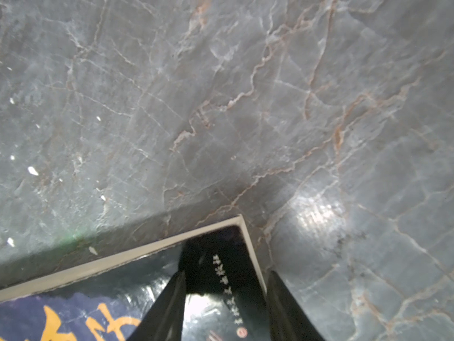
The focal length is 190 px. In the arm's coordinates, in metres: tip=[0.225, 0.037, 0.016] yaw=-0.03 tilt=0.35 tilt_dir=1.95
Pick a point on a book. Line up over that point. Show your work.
Book: pixel (90, 302)
Spot straight below the gripper: (231, 266)
Gap right in the picture ≈ -0.087 m
Gap up in the picture ≈ -0.029 m
Picture right, in the arm's axes = (cos(yaw), sin(yaw)) = (cos(-0.03), sin(-0.03)) = (1.000, -0.030)
Picture up, in the arm's axes = (-sin(yaw), cos(yaw)) = (0.030, 1.000)
Move = gap right * picture right + gap up * picture up = -0.087 * (1.000, -0.030) + (-0.029) * (0.030, 1.000) = (-0.088, -0.026) m
New position = tip + move = (0.225, 0.037) + (-0.088, -0.026) = (0.137, 0.011) m
Length of the move = sqrt((-0.088)^2 + (-0.026)^2) = 0.092 m
Lined up to begin with (within 0.02 m)? 0.092 >= 0.02, so no
